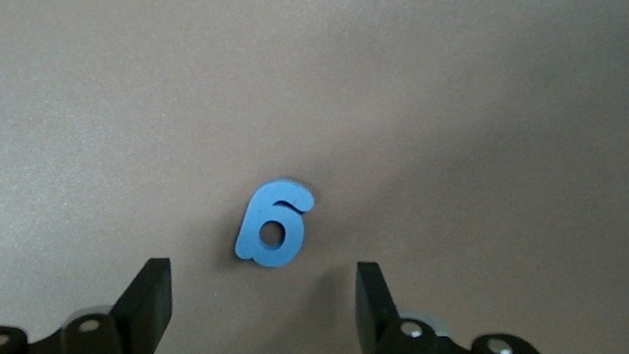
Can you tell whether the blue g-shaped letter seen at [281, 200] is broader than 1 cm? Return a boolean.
True
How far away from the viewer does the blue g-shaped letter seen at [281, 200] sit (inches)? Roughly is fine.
7 in.
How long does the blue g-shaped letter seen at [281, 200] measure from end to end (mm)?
34 mm.
